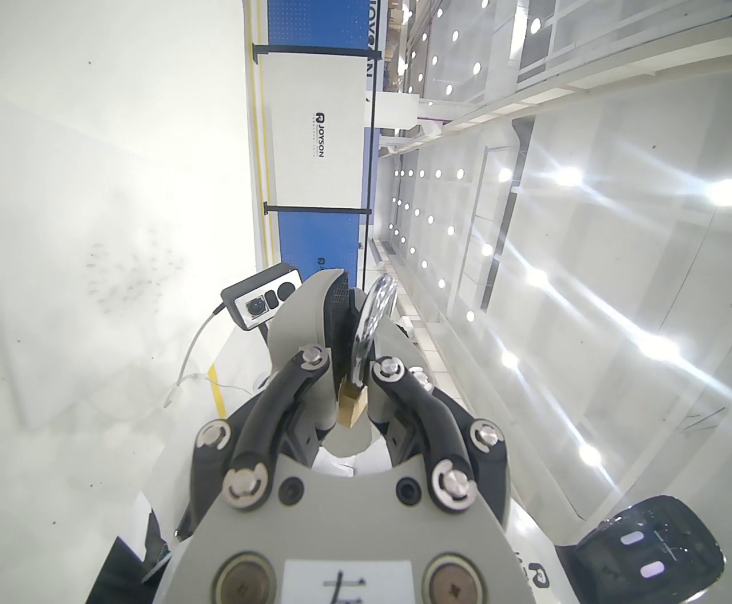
Figure out whether the spot at pixel (611, 39) or the spot at pixel (481, 282) is nearer the camera. -> the spot at pixel (611, 39)
What's the depth of the spot at pixel (635, 302) in this frame? -> about 4.79 metres
Not the pixel distance, the real one: how far is the spot at pixel (585, 476) from the spot at pixel (409, 121)? -> about 10.57 metres
The spot at pixel (584, 325) and the spot at pixel (438, 55): distance? -> about 9.28 metres
depth from camera for the spot at pixel (438, 55) -> about 8.48 metres
